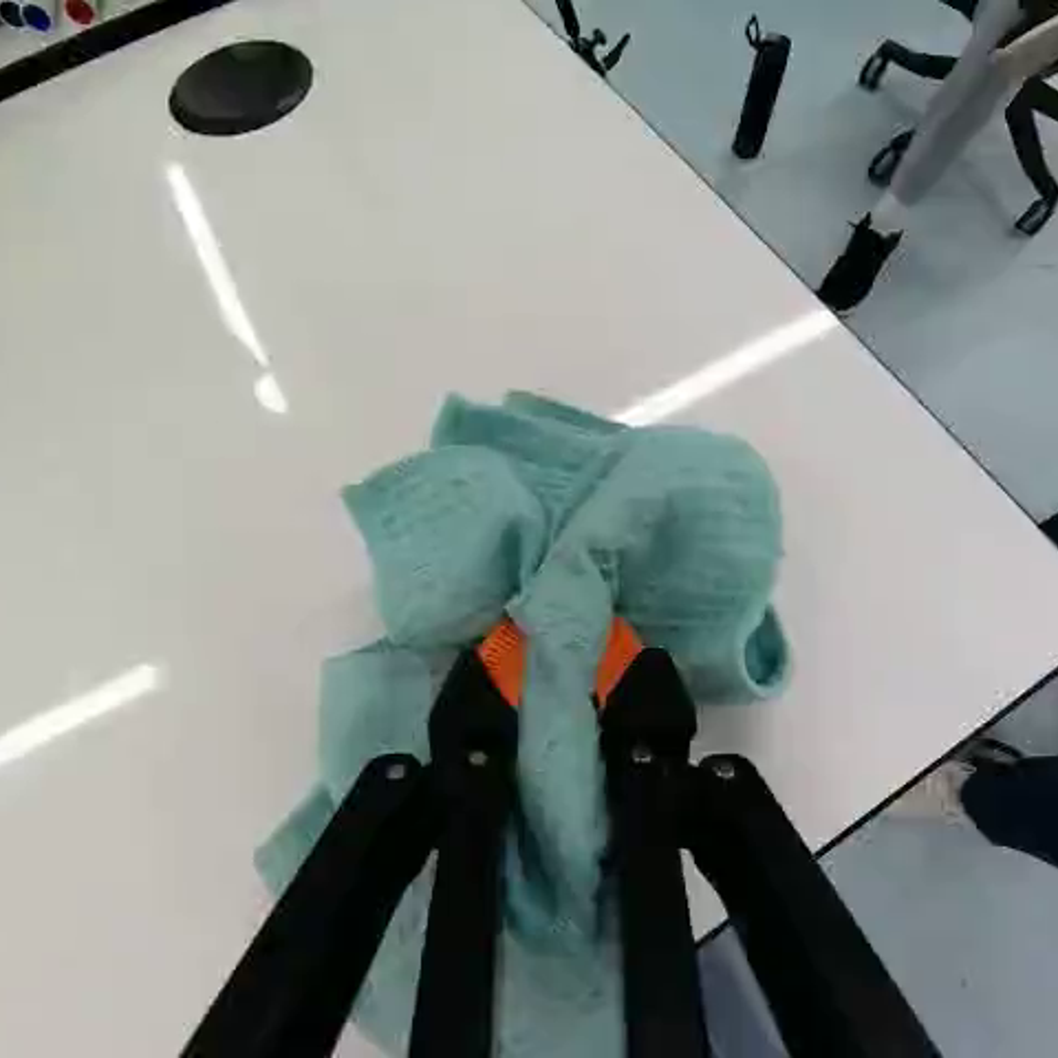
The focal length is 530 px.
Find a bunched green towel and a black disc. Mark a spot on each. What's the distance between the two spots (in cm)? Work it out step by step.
Bunched green towel: at (691, 532), depth ≈ 14.4 cm
Black disc: at (241, 91), depth ≈ 31.7 cm
Offset across the image ≈ 35.9 cm
Depth offset = 31.7 - 14.4 = 17.3 cm
Total distance = √(offset across the image² + depth offset²) = √(35.9² + 17.3²) = 39.9 cm
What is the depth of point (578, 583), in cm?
13.5
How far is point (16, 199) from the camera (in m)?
0.29
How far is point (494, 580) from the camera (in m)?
0.15
